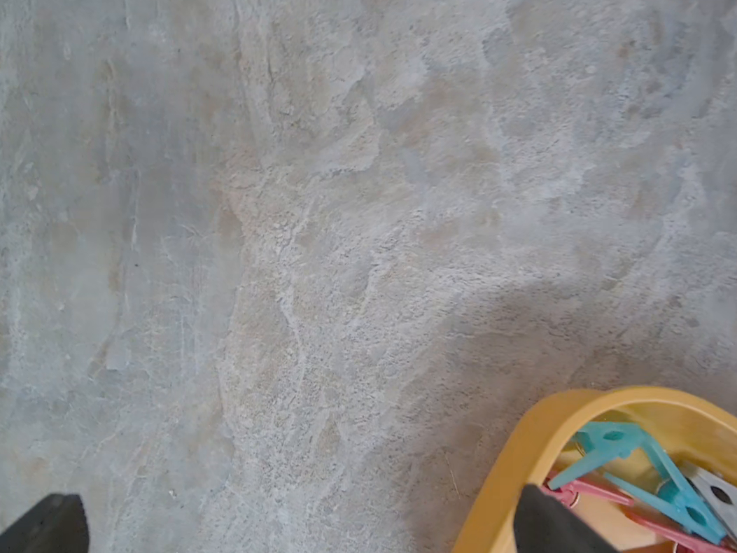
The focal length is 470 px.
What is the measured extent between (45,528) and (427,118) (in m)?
0.25

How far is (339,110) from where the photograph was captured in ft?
0.88

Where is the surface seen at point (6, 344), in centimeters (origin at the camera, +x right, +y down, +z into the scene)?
(-21.2, 3.8, 25.2)

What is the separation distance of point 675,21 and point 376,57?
0.17 metres

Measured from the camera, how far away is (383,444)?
0.26 m

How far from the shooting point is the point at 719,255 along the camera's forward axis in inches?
10.95

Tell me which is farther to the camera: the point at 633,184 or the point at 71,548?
the point at 633,184

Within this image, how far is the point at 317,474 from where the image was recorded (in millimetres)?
261

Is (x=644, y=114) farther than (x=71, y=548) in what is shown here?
Yes

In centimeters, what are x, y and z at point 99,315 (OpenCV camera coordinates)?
(-15.7, 2.1, 25.5)

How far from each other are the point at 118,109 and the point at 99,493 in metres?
0.21

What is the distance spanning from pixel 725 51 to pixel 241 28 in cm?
27.2

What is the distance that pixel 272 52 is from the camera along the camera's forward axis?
0.870 feet

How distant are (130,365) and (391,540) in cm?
16.8

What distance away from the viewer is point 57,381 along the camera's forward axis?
253 mm

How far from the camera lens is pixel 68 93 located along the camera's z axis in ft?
0.84

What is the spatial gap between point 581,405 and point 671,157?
0.499 ft

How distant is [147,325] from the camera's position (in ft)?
0.84

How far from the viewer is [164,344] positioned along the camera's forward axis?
25.7 centimetres

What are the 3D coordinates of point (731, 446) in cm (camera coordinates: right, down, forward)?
(15.2, 6.7, 23.0)
